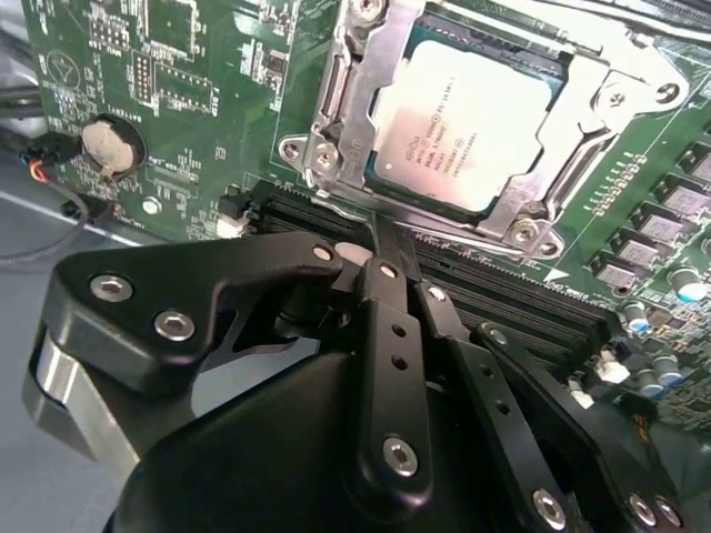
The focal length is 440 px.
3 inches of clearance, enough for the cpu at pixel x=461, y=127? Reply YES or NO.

YES

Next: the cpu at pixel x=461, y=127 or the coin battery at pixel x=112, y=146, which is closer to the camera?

Closer: the cpu

